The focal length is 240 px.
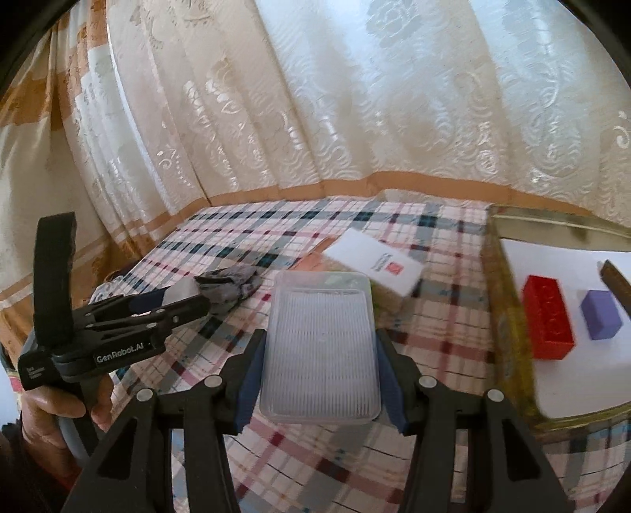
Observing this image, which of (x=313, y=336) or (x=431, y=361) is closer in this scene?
(x=313, y=336)

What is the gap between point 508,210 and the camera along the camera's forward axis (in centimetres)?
17.5

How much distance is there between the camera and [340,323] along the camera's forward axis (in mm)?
114

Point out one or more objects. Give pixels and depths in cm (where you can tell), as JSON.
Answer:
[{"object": "red brick", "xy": [547, 321]}, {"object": "clear ribbed plastic box", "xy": [320, 353]}, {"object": "white box", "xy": [375, 266], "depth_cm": 18.5}, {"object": "purple block", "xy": [601, 315]}, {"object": "gold tray", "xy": [509, 328], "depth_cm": 10.9}]

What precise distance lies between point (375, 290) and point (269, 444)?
13.4 cm

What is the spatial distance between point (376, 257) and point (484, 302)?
0.333ft

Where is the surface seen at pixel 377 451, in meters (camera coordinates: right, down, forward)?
(0.035, 0.104, 0.110)

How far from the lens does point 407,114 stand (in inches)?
9.65

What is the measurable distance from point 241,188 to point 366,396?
46.1 cm

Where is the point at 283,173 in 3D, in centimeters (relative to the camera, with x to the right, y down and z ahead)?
(-5.8, -16.5, 37.8)

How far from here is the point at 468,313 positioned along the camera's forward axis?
16.4 centimetres

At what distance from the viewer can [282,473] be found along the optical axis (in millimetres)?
109

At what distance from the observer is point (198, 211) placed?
0.55 m

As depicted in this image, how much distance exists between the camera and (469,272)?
7.64 inches

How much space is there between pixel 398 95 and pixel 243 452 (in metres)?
0.39

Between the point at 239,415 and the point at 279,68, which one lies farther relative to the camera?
the point at 279,68

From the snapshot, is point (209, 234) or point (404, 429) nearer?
point (404, 429)

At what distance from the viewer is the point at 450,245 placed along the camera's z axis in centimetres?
22.8
